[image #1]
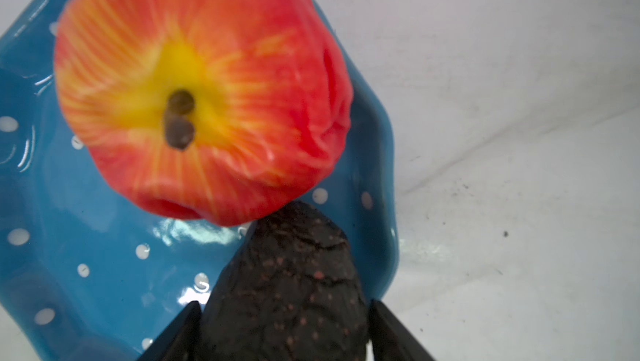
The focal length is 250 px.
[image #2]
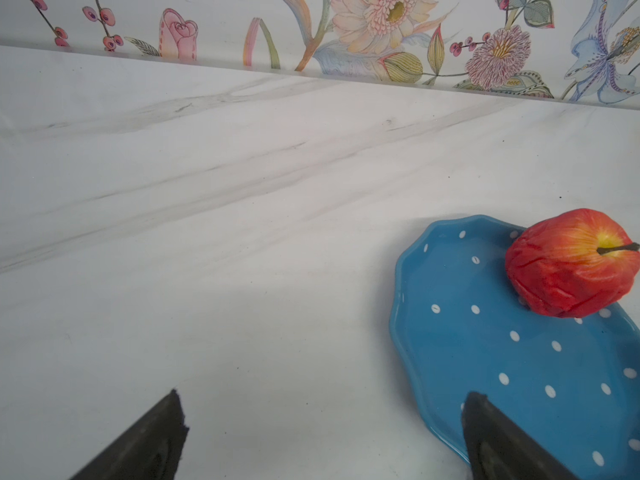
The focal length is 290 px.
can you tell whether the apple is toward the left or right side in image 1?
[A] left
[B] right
[A]
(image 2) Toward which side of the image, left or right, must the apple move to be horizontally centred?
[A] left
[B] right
[A]
